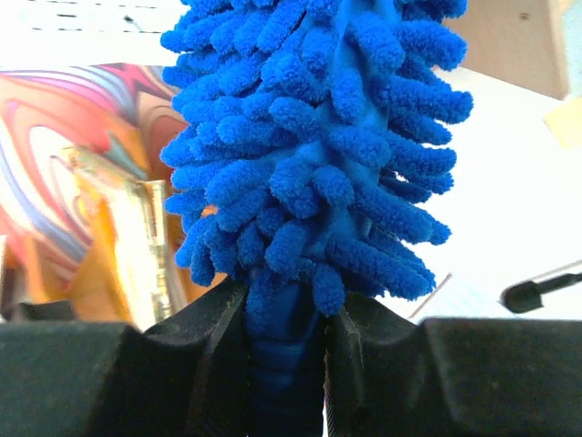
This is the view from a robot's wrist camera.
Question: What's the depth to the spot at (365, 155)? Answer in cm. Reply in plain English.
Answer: The spot at (365, 155) sits about 8.7 cm away.

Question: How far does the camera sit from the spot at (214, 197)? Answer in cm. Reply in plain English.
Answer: 9.3 cm or so.

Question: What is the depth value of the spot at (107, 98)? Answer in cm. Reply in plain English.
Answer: About 53.7 cm from the camera.

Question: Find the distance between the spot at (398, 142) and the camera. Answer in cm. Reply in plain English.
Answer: About 9.4 cm from the camera.

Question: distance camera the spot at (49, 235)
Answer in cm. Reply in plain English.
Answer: Maybe 56.0 cm.

